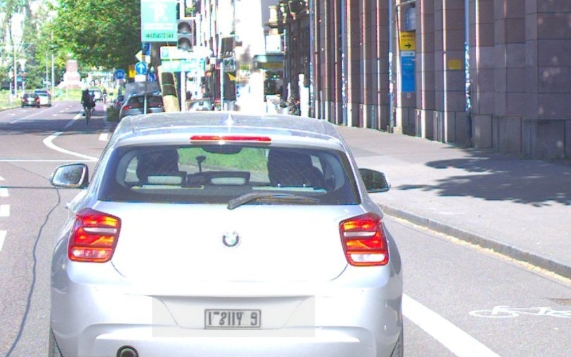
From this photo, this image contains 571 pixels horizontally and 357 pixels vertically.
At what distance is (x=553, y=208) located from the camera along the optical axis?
1037 inches

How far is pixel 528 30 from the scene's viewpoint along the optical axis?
44.5m

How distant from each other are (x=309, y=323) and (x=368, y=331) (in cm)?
29

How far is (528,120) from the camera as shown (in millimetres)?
44544

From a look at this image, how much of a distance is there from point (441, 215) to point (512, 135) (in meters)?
22.8

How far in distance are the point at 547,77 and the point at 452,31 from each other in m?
13.2

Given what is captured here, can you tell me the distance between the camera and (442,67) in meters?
57.7

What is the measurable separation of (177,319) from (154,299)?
16 cm

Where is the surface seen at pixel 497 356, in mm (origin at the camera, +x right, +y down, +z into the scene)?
(1248, 1042, 12860)

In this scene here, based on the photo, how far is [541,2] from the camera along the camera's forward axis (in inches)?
1750

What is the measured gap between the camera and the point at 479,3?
53.8 m

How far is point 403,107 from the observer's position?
68.8m

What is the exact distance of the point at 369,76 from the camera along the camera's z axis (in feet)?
257

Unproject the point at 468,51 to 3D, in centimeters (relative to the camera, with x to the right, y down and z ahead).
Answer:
(452, -312, 5384)

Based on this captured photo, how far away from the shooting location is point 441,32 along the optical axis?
57615 millimetres

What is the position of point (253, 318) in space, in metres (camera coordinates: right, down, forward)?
(-0.14, 0.64, 9.99)

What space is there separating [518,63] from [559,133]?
15.3 feet
